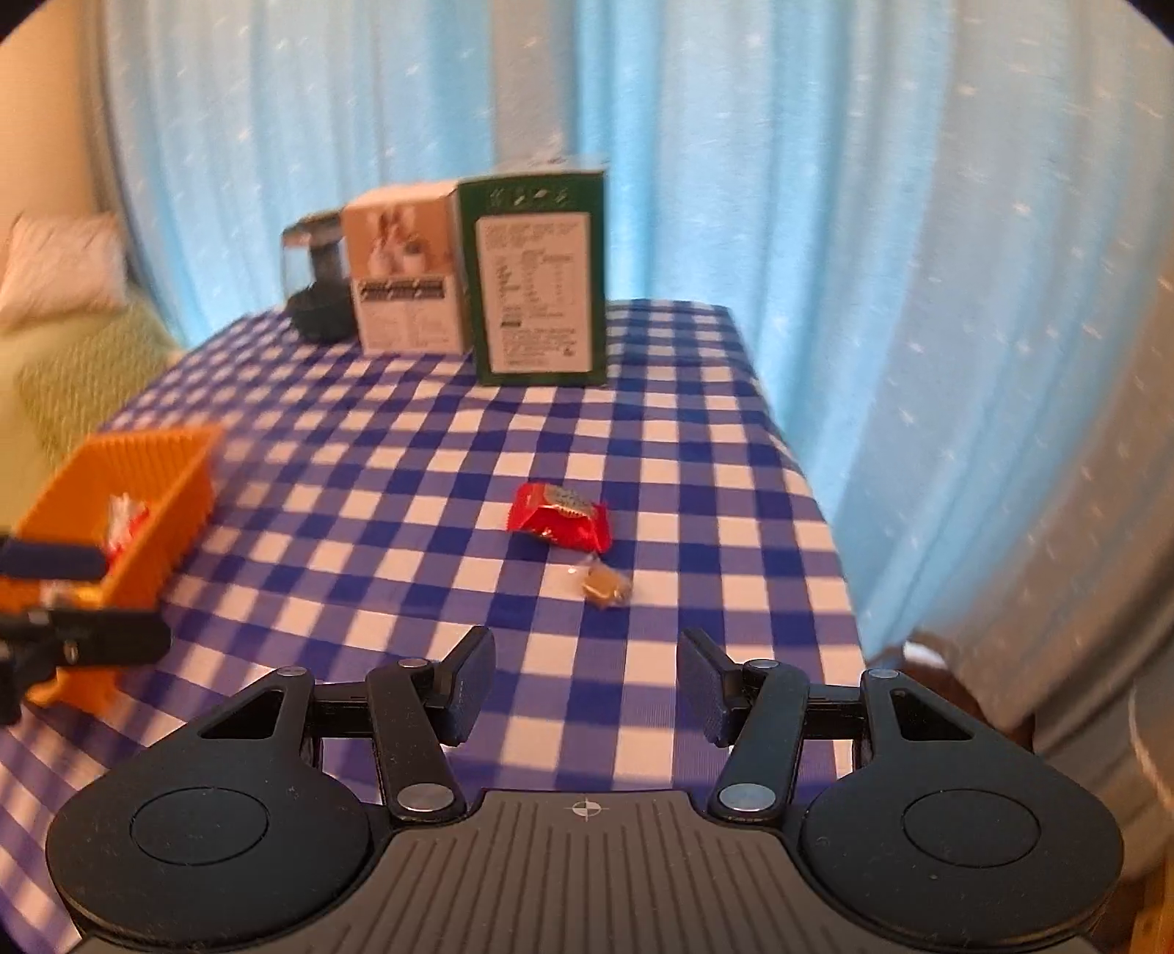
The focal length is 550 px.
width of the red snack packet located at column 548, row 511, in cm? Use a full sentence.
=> For the red snack packet located at column 548, row 511, the width is 3.6 cm.
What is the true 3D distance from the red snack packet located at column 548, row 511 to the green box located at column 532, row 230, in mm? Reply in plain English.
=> Straight-line distance, the red snack packet located at column 548, row 511 to the green box located at column 532, row 230: 248 mm.
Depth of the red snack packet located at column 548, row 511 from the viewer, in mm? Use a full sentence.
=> The camera sees the red snack packet located at column 548, row 511 at a depth of 344 mm.
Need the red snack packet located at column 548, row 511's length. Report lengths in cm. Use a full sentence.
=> The physical length of the red snack packet located at column 548, row 511 comes to roughly 6.6 cm.
